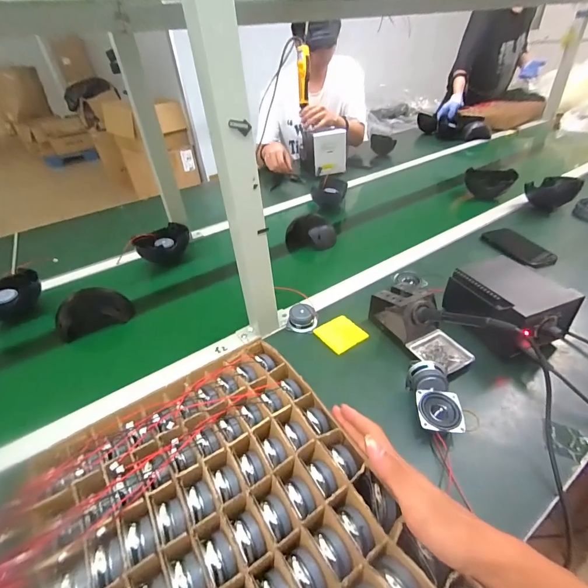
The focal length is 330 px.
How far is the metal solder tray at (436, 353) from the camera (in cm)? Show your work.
Edges: (405, 345), (474, 360)
True size ≈ 10.7 cm
Size in pixels = √((474 − 405)² + (360 − 345)²) = 71 px
Distance = focal length × true size / size in pixels = 330 × 10.7 / 71 = 49.7 cm
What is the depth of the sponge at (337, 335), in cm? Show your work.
Edges: (313, 331), (369, 336)
True size ≈ 9.4 cm
Size in pixels = √((369 − 313)² + (336 − 331)²) = 56 px
Distance = focal length × true size / size in pixels = 330 × 9.4 / 56 = 55.4 cm
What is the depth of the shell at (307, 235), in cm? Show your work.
Edges: (285, 232), (336, 233)
True size ≈ 12.5 cm
Size in pixels = √((336 − 285)² + (233 − 232)²) = 51 px
Distance = focal length × true size / size in pixels = 330 × 12.5 / 51 = 80.9 cm
